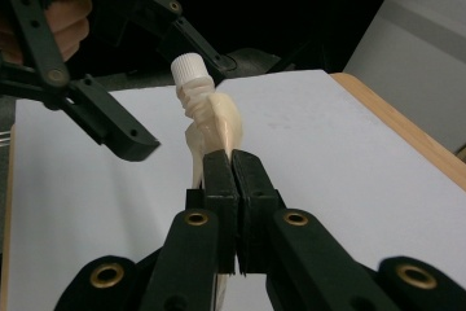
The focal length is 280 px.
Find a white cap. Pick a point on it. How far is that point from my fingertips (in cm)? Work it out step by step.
Where the fingertips would meet: at (226, 171), depth ~ 11.2 cm
White cap: at (188, 68), depth ~ 12.4 cm
Forward = object depth - fingertip depth = 12.4 - 11.2 = 1.2 cm
Right of the fingertips ~ -1.6 cm
Down from the fingertips ~ -4.5 cm
Distance = sqrt(forward**2 + right**2 + down**2) = sqrt(1.2**2 + (-1.6)**2 + (-4.5)**2) = 4.9 cm
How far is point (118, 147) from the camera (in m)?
0.12
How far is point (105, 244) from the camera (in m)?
0.25
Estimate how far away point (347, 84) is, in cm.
51.8
